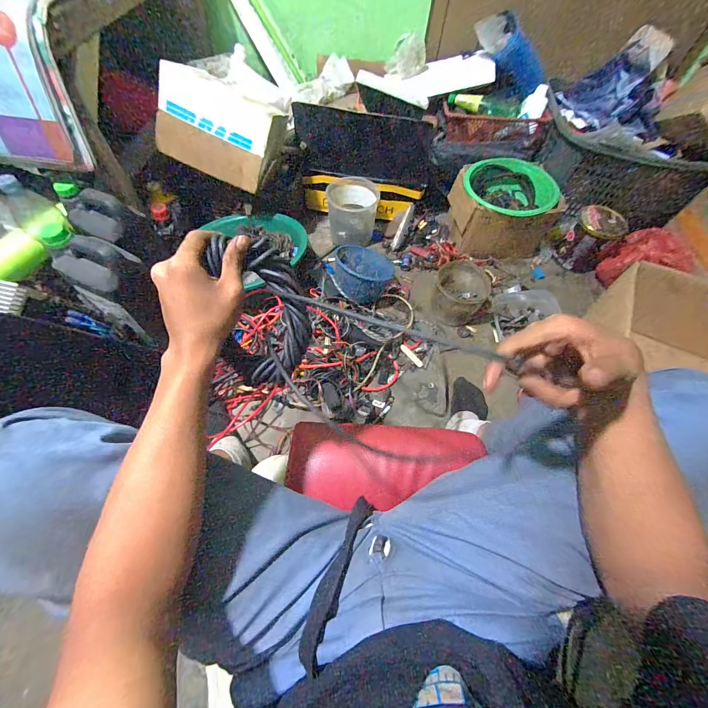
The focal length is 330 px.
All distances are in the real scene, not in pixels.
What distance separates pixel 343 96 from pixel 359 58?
18.0cm

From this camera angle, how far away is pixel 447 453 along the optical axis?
557 mm

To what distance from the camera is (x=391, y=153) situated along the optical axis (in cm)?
100.3

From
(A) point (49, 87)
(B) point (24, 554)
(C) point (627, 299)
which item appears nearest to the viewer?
(B) point (24, 554)

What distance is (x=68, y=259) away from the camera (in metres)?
0.668

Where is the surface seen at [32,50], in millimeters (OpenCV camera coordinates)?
(-542, -512, 551)

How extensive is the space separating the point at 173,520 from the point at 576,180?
4.078 ft

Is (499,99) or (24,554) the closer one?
(24,554)

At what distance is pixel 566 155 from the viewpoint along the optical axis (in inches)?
37.43

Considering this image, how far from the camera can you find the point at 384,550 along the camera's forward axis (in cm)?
40.0

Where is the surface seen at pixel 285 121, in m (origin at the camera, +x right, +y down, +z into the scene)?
(-0.200, -0.677, 0.951)

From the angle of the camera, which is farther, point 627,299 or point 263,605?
point 627,299

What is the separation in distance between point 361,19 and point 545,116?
2.058ft

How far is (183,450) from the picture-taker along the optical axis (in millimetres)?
303

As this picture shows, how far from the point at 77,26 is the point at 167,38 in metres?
0.443

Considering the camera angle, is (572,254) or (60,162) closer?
(60,162)

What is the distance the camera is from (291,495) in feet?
1.504

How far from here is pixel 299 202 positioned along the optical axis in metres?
1.106

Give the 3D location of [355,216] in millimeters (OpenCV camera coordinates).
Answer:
(4, -438, 1037)

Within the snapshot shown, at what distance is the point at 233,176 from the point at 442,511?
0.911 metres

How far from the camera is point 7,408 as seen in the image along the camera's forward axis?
20.41 inches

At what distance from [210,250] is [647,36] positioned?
1.372 metres

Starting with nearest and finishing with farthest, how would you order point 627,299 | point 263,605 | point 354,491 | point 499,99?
point 263,605 → point 354,491 → point 627,299 → point 499,99
